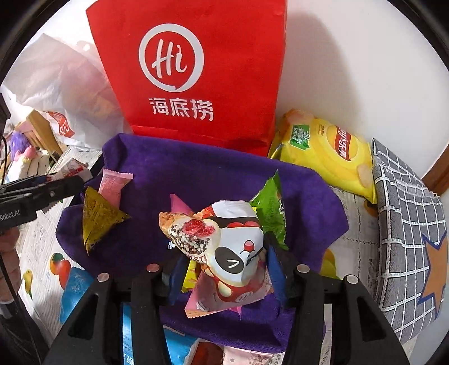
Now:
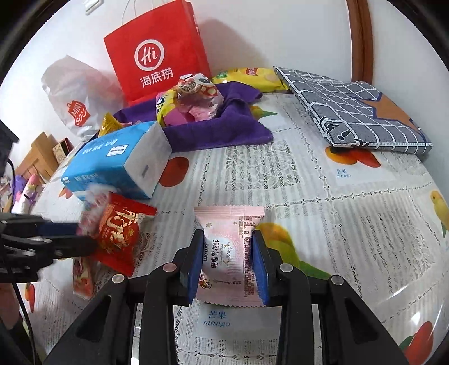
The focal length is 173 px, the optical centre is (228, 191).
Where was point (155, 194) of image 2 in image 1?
out of view
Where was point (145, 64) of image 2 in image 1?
[159, 77]
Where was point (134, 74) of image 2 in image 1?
[138, 85]
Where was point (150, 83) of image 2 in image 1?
[167, 112]
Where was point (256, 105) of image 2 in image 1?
[331, 251]
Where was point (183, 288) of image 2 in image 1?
on the gripper
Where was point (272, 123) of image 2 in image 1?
hidden
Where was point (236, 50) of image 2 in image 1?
[329, 85]
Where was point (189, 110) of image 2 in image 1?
hidden
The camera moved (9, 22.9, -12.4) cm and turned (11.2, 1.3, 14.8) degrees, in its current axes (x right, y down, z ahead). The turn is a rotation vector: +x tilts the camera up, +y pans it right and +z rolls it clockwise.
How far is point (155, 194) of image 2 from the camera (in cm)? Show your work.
In image 1: out of view, so can't triangulate
Estimated depth ≈ 18.1 cm
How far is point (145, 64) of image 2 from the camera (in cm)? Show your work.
In image 1: (159, 77)
Lens distortion: too large to triangulate
Estimated depth ≈ 29.6 cm
